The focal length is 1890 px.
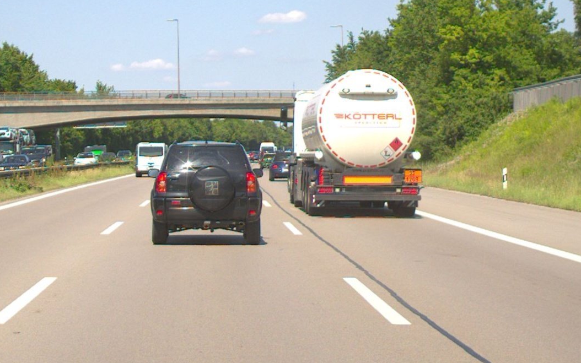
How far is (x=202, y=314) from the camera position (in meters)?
17.5

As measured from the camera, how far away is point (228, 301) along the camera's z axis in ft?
62.2

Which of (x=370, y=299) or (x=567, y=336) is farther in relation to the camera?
(x=370, y=299)

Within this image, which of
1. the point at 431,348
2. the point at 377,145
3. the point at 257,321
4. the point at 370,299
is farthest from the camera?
the point at 377,145

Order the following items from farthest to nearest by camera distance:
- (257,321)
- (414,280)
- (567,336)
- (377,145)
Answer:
(377,145), (414,280), (257,321), (567,336)

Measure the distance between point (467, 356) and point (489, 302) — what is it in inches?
205

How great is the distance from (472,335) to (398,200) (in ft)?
86.5

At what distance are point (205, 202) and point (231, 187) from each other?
489mm

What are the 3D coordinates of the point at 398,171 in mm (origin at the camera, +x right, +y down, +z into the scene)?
(2450, -224, 43110)

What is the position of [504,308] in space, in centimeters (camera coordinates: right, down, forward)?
(208, 122, 1847)

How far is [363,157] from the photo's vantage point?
42.3 metres

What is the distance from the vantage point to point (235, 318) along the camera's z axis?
17.2 m

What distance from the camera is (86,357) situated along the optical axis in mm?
13790

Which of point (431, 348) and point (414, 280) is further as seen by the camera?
point (414, 280)

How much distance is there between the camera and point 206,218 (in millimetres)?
28683

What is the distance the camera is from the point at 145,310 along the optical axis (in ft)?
58.9

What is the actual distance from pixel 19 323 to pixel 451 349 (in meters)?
4.07

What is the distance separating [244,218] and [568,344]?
45.2ft

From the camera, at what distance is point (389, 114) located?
42.2 meters

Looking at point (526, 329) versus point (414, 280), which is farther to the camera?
point (414, 280)

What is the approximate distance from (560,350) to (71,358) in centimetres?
378

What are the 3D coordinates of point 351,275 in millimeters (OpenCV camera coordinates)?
(746, 1131, 23047)

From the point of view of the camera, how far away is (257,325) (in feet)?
53.0
